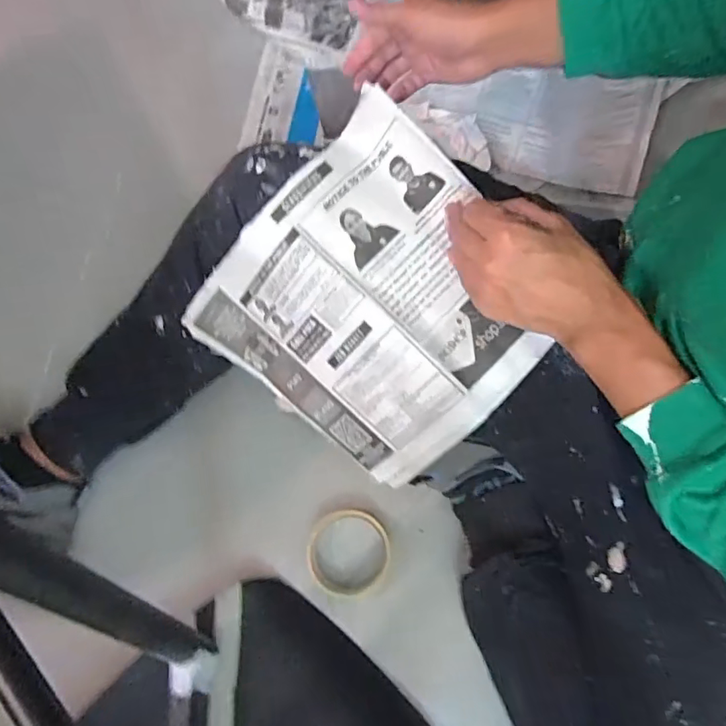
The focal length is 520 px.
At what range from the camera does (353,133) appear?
0.461 meters

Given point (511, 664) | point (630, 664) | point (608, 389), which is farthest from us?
point (511, 664)

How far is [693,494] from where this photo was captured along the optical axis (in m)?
0.334

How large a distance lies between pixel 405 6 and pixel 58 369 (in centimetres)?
54.9

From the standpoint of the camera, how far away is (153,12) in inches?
29.83

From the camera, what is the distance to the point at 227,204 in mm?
470

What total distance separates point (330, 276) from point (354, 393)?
0.114 metres

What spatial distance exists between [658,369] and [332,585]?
1.234 feet

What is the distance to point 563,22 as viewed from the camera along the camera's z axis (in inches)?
16.70

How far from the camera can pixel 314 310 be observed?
18.67 inches

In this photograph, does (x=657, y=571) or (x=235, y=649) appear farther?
(x=235, y=649)

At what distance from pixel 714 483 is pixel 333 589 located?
0.366 m

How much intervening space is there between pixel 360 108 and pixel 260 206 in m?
0.119

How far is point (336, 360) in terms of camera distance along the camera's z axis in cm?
48.8

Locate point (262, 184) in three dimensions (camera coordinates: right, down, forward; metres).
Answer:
(-0.088, -0.156, 0.455)

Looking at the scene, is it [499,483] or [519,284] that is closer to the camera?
[519,284]

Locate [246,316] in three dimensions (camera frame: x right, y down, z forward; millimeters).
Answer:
(-113, -44, 502)

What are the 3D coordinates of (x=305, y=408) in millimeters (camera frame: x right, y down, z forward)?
(-58, 46, 524)

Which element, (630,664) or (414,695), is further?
(414,695)

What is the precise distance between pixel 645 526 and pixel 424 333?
241mm

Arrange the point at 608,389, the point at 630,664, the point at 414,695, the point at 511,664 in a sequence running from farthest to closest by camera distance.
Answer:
the point at 414,695
the point at 511,664
the point at 630,664
the point at 608,389

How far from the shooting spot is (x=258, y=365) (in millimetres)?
523

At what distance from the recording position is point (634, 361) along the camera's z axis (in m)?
0.359
